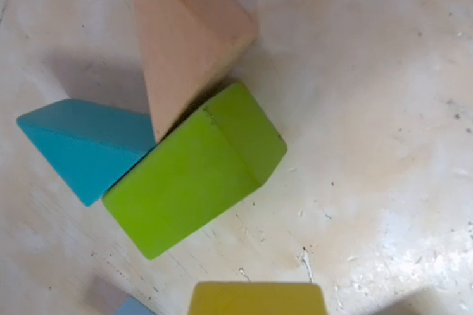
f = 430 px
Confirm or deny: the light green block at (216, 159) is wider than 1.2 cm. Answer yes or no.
Yes
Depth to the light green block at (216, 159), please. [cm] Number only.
13.3
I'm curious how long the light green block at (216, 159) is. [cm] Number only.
6.6
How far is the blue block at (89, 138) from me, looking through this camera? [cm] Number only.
15.1
